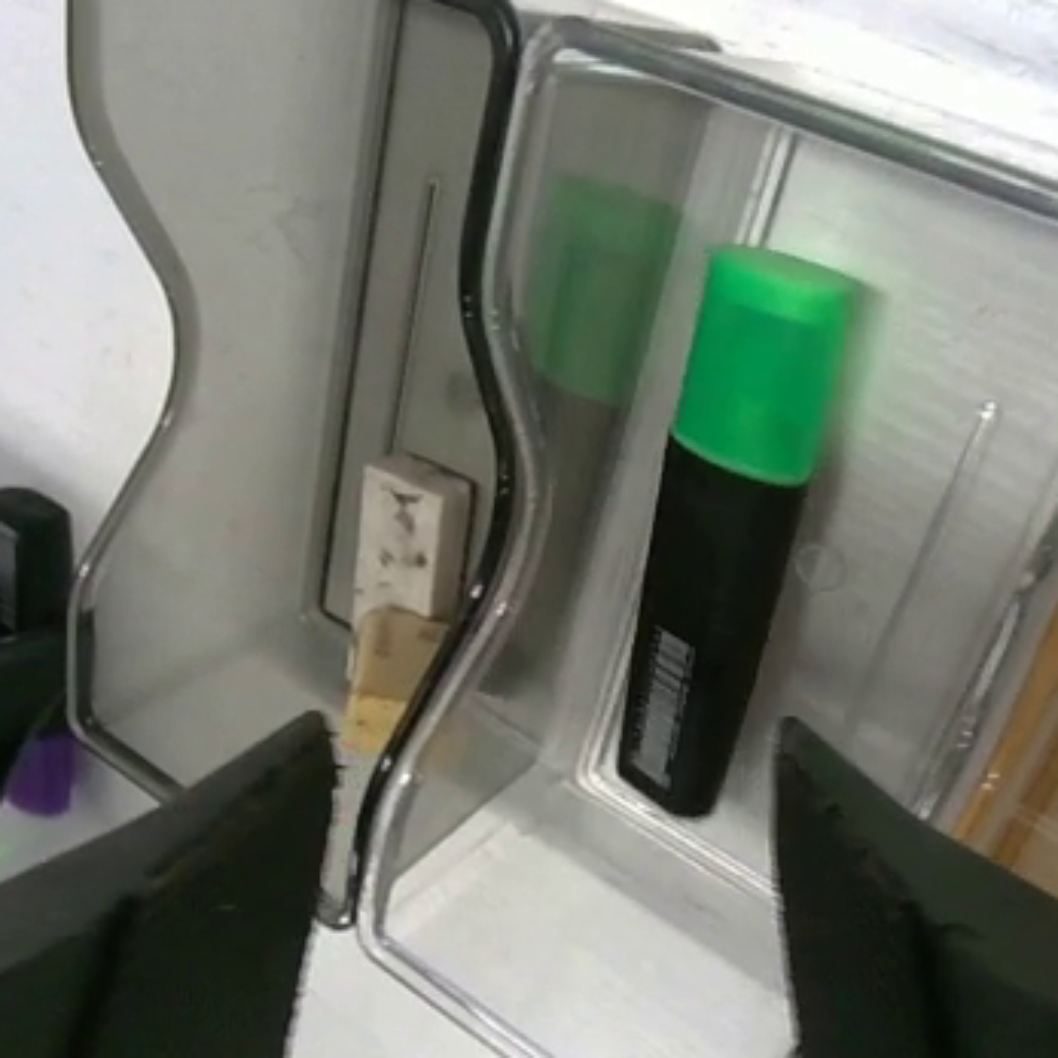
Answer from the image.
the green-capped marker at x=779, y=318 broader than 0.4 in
Yes.
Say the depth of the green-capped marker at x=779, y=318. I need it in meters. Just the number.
0.181
